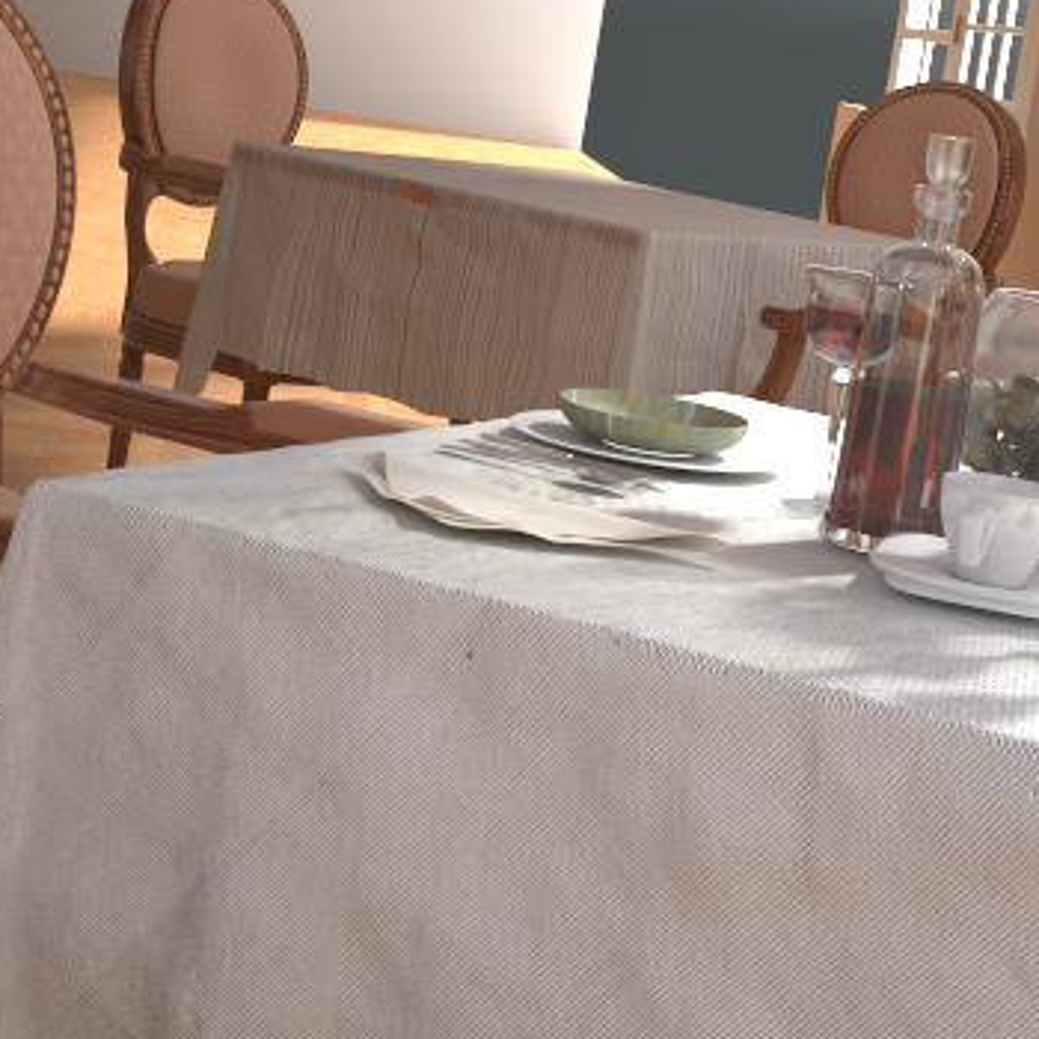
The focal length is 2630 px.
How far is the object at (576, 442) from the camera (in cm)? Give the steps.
Edges: (512, 427), (781, 461)
True size ≈ 16.5 cm
Size in pixels = sqrt((781 - 512)^2 + (461 - 427)^2) = 271 px
Depth = focal length * true size / size in pixels = 2630 * 16.5 / 271 = 160.1 cm
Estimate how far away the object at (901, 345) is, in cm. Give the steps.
Edges: (949, 135), (866, 554)
True size ≈ 22.8 cm
Size in pixels = sqrt((949 - 866)^2 + (554 - 135)^2) = 427 px
Depth = focal length * true size / size in pixels = 2630 * 22.8 / 427 = 140.4 cm
